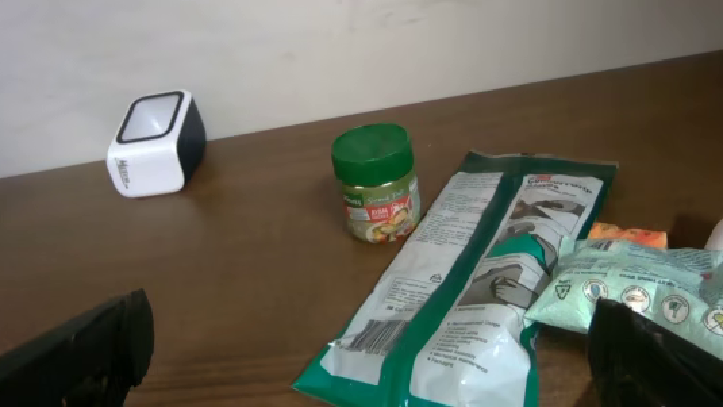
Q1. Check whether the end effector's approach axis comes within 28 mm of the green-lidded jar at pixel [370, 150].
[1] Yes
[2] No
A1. 2

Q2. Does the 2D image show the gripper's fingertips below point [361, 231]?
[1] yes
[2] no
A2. 1

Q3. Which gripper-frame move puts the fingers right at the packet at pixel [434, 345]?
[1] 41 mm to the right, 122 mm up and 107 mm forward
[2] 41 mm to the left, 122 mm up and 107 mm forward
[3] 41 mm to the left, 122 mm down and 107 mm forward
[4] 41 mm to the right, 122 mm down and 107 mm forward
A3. 4

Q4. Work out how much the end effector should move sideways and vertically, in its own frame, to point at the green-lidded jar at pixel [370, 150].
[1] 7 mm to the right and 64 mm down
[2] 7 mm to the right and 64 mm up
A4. 1

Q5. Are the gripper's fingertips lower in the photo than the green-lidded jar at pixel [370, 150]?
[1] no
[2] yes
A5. 2

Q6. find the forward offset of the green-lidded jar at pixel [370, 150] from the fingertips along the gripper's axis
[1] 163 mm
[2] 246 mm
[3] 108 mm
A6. 2

